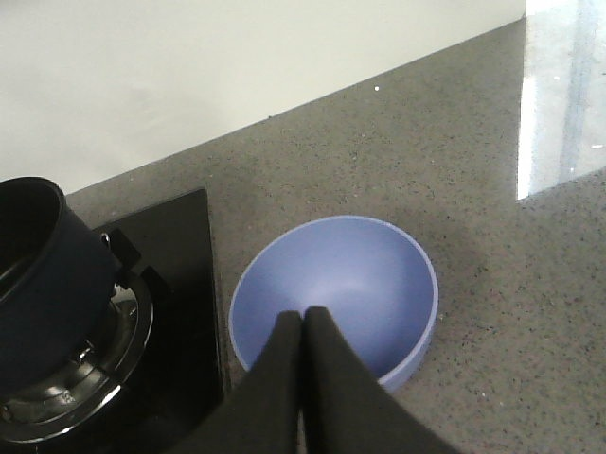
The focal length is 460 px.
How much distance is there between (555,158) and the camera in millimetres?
449

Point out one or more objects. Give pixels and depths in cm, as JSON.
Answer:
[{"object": "pot", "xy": [42, 283], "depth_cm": 32.8}, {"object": "light blue bowl", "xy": [350, 274], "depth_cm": 39.7}]

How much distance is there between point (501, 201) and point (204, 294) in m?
0.294

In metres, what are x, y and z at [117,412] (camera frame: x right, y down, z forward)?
(-0.158, 0.163, 0.390)

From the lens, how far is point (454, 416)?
0.320m

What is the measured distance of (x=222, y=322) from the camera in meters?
0.432

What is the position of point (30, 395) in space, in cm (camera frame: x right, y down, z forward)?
(-23.7, 15.4, 40.1)

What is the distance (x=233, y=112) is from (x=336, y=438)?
606mm

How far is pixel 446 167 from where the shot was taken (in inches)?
18.98

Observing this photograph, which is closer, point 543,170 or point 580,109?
point 543,170

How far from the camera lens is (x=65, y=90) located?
55.8 centimetres

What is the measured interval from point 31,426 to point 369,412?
1.419ft

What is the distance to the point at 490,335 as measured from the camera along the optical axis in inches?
13.81

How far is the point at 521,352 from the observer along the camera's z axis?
0.336 metres

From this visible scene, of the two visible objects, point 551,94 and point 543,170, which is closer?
point 543,170

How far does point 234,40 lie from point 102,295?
1.142 feet

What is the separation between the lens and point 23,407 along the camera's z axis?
41.1cm
